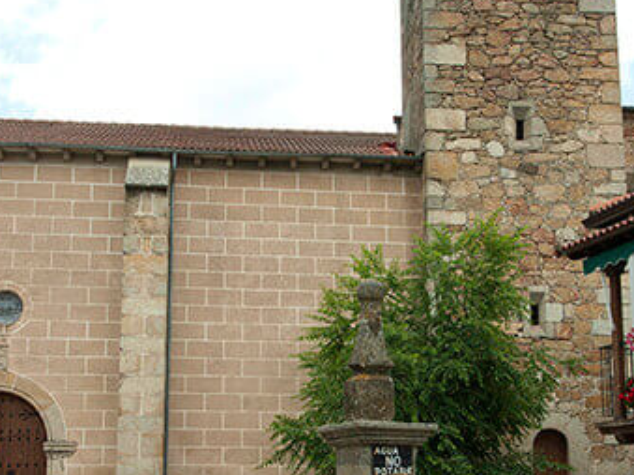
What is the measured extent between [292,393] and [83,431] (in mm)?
3157

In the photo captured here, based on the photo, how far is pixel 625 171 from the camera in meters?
20.0

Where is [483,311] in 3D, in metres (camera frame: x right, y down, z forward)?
(2.17, 0.96, 15.47)

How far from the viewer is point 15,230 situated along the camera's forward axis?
18523 millimetres

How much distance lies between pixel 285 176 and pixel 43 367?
473cm

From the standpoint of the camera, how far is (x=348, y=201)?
19.2m

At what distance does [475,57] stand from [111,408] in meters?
8.05

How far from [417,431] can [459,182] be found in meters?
10.7

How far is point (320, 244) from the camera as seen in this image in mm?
18955

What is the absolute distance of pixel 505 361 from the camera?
15.3 m

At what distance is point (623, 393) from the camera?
42.3 ft

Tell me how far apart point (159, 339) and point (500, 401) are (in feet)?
16.9

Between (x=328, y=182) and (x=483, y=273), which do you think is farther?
(x=328, y=182)

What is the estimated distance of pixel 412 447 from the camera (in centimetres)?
865

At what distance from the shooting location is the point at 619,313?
13.2 metres

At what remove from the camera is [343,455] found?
8.70 metres

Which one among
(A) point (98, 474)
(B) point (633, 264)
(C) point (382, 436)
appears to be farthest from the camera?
(A) point (98, 474)

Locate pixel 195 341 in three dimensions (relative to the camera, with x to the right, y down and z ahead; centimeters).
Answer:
(-184, 158, 1825)

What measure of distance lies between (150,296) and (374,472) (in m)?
9.67

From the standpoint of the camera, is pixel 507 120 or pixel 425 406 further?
pixel 507 120

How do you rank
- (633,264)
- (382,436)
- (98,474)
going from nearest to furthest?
(382,436), (633,264), (98,474)

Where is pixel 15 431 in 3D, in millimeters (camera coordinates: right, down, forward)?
(-4461, 2869, 17920)

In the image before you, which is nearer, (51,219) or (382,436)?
(382,436)
